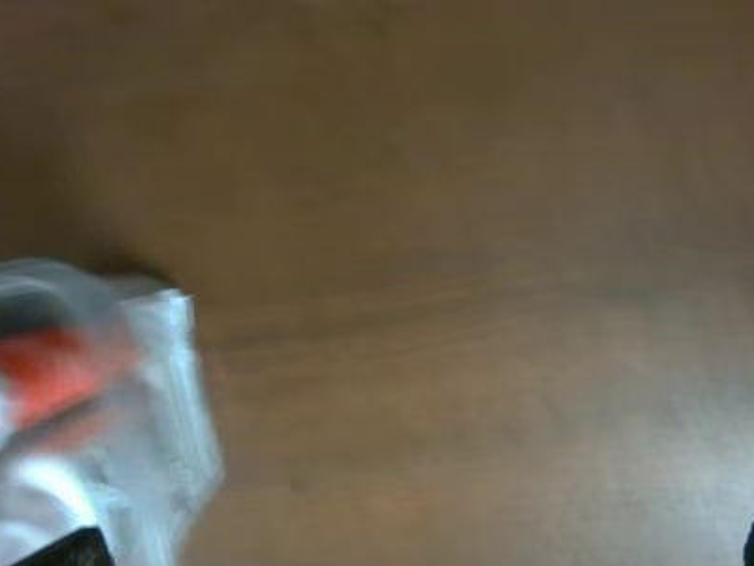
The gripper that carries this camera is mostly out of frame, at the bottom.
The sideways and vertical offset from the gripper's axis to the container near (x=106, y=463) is 106 millimeters to the left and 58 millimeters down.
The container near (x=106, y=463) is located 160 millimeters from the end effector's fingertips.
